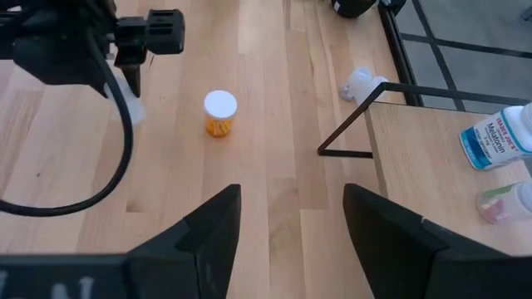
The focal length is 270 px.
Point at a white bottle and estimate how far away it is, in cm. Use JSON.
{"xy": [495, 140], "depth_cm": 27.7}
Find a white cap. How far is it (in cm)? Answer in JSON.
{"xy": [220, 105], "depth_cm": 36.7}
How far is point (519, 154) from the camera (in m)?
0.264
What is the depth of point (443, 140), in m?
0.312
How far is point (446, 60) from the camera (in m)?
2.066
